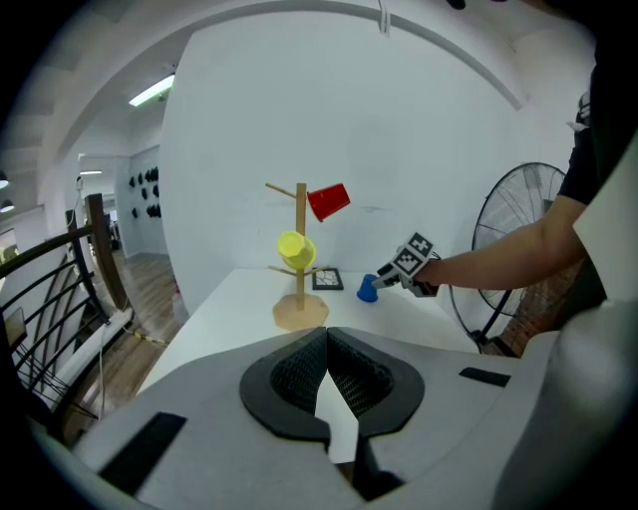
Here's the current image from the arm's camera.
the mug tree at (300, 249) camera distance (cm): 25
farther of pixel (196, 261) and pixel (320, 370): pixel (196, 261)
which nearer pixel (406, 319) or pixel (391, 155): pixel (406, 319)
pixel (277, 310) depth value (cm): 41
